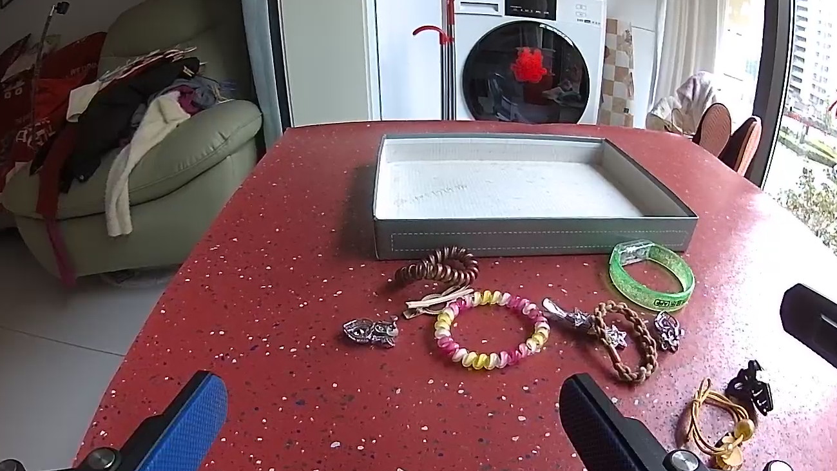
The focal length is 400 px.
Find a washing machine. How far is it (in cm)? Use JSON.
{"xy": [528, 38], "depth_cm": 121.9}
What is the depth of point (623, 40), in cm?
121.1
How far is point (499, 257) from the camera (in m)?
0.306
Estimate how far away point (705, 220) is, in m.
0.346
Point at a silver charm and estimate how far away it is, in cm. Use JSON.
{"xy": [377, 332], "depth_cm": 23.8}
